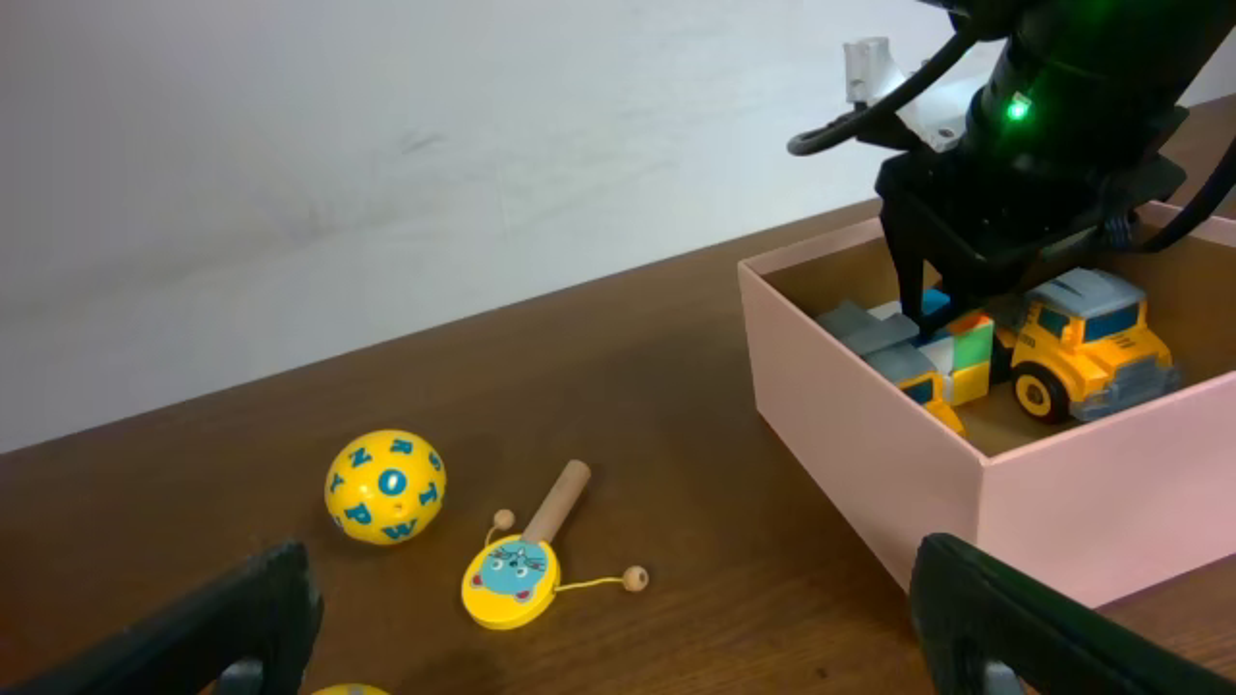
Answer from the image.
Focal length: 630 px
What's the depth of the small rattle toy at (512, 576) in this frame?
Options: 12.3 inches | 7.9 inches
12.3 inches

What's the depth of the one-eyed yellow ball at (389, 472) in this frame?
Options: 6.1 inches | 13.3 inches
13.3 inches

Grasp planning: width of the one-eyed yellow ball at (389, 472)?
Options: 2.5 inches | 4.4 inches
2.5 inches

